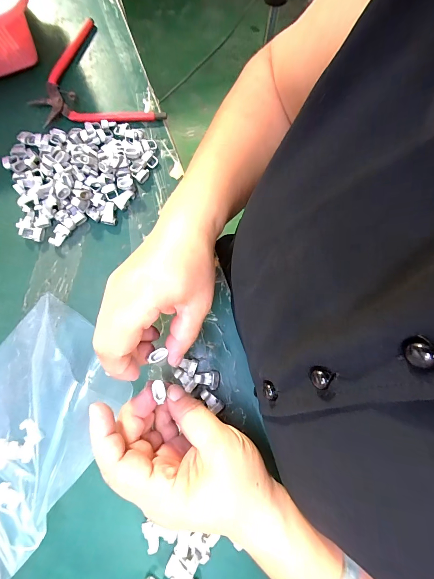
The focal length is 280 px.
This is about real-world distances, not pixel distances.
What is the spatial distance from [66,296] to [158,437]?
166 millimetres

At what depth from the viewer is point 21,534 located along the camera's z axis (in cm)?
23.3

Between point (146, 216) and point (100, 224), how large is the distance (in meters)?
0.049

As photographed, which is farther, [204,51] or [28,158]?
[204,51]

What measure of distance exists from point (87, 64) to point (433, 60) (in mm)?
368

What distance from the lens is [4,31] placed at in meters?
0.276

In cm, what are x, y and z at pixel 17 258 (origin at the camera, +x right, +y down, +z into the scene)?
(-20.5, -3.2, 29.3)

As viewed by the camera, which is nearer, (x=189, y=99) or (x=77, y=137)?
(x=77, y=137)

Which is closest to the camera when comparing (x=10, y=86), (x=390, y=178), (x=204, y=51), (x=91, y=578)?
(x=390, y=178)

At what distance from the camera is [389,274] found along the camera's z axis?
0.118 meters

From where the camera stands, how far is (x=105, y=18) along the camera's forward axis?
0.345 m

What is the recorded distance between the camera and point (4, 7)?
0.262 meters

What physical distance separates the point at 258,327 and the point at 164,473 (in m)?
0.103

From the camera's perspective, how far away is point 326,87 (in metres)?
0.146

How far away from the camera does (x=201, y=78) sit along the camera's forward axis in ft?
3.782

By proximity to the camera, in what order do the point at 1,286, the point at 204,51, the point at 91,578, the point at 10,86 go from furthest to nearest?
the point at 204,51 > the point at 10,86 > the point at 1,286 > the point at 91,578

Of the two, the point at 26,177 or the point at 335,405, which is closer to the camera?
the point at 335,405

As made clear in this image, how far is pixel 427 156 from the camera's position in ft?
0.369

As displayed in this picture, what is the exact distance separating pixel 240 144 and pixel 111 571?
0.378m

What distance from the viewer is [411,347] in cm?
10.3

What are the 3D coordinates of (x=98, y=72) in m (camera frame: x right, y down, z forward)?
(-0.138, -0.253, 0.333)

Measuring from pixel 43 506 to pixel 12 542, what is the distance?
0.131ft

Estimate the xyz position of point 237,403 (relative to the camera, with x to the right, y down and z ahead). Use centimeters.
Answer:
(1.9, 10.7, 26.6)
